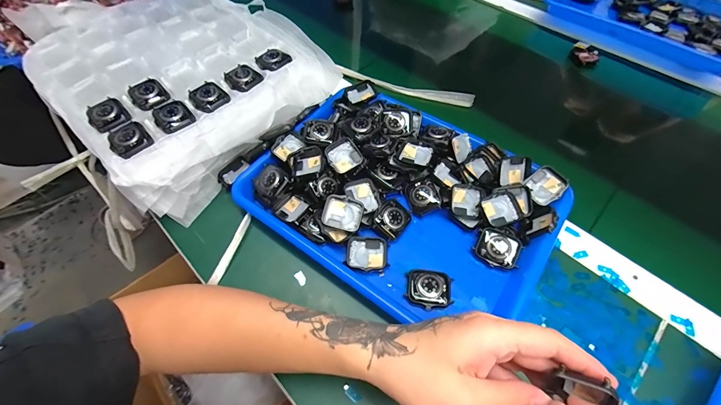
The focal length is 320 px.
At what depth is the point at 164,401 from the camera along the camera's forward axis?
855 mm

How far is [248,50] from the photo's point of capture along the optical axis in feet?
1.460

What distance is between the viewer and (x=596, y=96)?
824 millimetres

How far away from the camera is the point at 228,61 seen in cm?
43.3

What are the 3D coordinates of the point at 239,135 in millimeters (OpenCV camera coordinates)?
(-143, -79, 375)

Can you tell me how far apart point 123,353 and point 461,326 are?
261mm

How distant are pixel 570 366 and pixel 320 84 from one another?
0.404m

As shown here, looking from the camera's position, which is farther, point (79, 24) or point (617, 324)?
point (79, 24)

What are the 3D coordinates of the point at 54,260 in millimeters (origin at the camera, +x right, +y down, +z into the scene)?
(-1117, 212, 1160)

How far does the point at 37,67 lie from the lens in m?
0.425

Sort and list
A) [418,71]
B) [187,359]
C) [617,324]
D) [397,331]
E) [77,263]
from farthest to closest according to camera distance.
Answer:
[418,71]
[77,263]
[617,324]
[187,359]
[397,331]

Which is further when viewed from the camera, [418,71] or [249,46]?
[418,71]

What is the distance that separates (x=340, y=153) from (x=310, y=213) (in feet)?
0.273

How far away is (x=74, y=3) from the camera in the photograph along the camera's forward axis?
1.563ft

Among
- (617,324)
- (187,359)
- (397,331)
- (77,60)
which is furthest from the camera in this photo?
(77,60)

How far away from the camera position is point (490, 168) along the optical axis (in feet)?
1.280

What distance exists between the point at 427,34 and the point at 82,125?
2.568 ft

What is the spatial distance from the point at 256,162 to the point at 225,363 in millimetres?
223

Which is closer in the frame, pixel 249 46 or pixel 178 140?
pixel 178 140

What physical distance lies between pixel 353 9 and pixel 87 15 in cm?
65.2

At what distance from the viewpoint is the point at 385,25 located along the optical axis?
910mm

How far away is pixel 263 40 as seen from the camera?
1.460 ft

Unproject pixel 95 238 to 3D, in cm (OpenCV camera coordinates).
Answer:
(-97.7, 13.2, 117.1)
